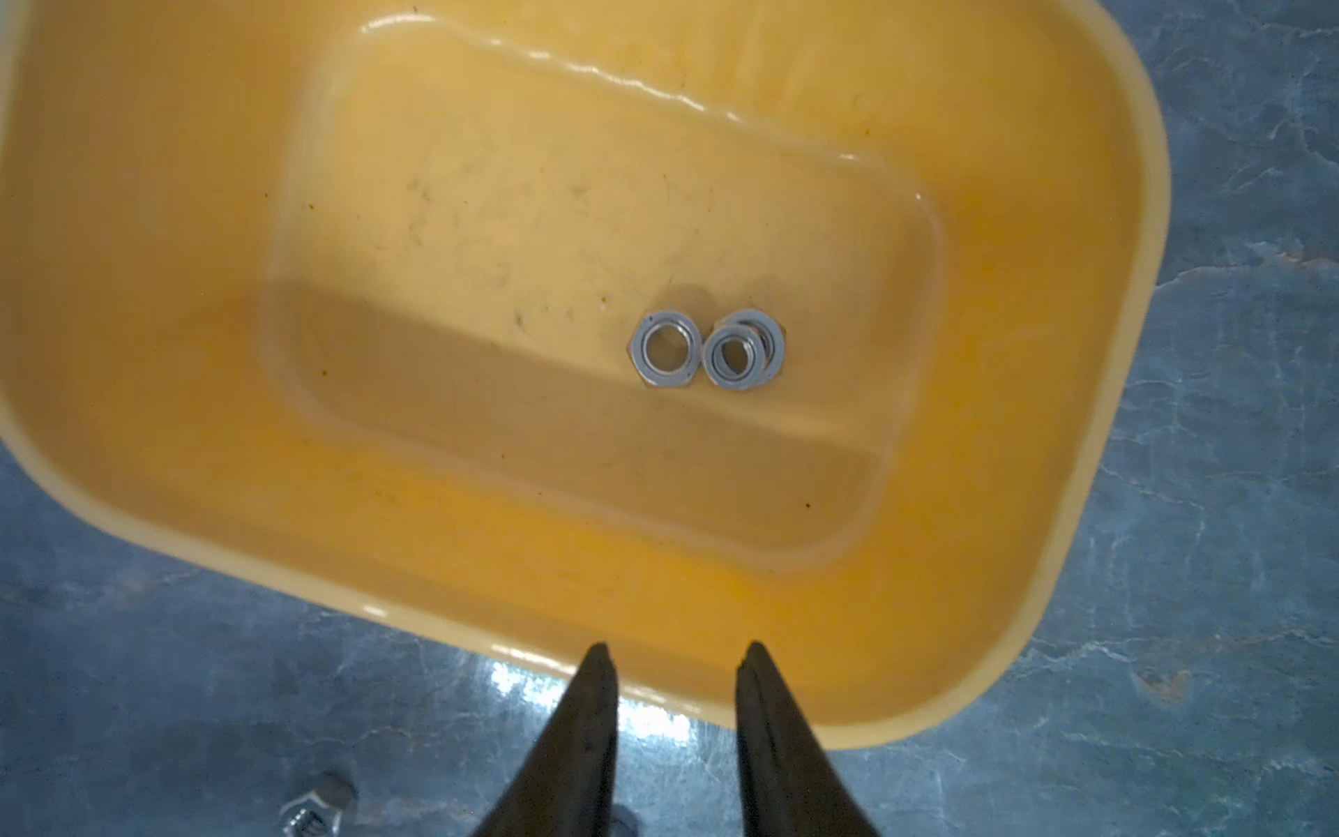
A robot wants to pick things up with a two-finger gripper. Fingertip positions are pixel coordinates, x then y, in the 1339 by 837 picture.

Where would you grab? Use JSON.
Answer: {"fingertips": [[661, 264], [728, 441]]}

